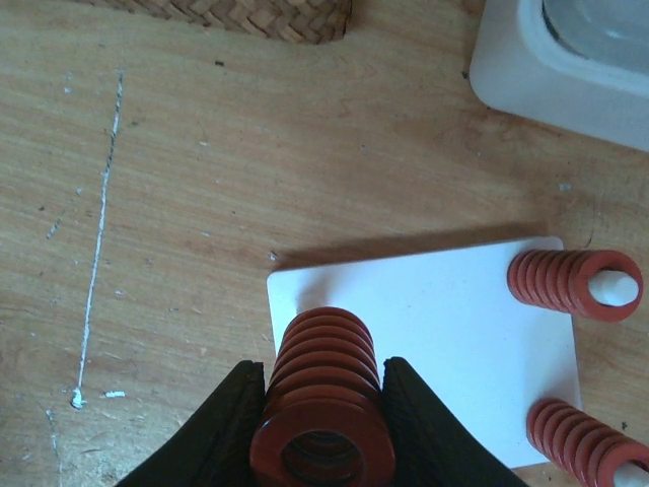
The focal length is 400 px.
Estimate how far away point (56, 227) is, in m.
0.21
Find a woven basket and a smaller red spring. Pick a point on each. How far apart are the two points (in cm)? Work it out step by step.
Woven basket: at (294, 20), depth ≈ 18.2 cm
Smaller red spring: at (549, 279), depth ≈ 17.5 cm
Offset across the image ≈ 16.6 cm
Depth offset = 18.2 − 17.5 = 0.7 cm
Total distance = √(offset across the image² + depth offset²) = √(16.6² + 0.7²) = 16.6 cm
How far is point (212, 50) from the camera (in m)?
0.21
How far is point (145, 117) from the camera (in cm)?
20.9
